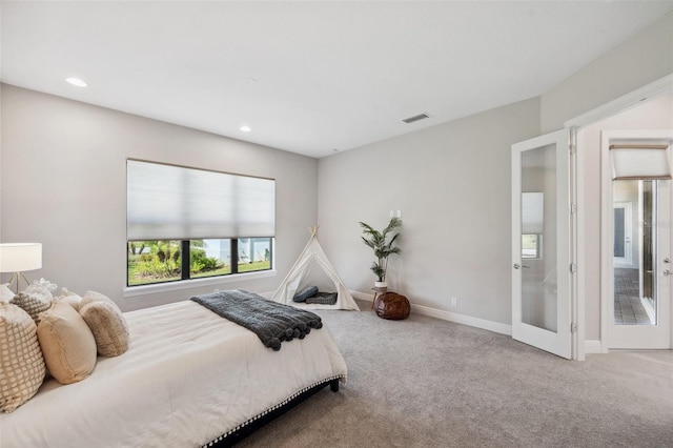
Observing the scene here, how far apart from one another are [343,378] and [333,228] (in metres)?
3.45

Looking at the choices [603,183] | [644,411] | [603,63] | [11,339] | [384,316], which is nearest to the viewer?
[11,339]

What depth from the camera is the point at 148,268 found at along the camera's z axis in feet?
12.3

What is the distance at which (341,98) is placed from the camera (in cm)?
309

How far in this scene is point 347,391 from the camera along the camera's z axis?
2.20 m

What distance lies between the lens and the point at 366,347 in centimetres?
300

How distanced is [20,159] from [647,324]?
690cm

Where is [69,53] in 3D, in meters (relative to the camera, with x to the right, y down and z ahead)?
(-2.24, -1.44, 2.27)

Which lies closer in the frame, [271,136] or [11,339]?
[11,339]

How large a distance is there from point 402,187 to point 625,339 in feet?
10.3

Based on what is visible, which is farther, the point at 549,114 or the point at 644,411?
the point at 549,114

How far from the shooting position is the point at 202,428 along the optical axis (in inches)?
58.4

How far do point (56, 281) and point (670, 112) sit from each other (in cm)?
694

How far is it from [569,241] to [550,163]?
88 cm

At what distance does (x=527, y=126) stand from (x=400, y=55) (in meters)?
1.93

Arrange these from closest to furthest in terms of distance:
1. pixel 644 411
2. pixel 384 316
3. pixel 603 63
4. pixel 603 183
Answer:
1. pixel 644 411
2. pixel 603 63
3. pixel 603 183
4. pixel 384 316

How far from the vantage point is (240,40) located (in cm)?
213

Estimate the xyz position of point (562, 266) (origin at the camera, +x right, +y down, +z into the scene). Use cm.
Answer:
(231, 44, 277)

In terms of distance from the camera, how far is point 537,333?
2.94m

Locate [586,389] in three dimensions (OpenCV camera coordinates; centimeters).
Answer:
(204, 135, 221)

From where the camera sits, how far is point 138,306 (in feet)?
11.7

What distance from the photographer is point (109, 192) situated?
3.35 m

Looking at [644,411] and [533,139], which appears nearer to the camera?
[644,411]
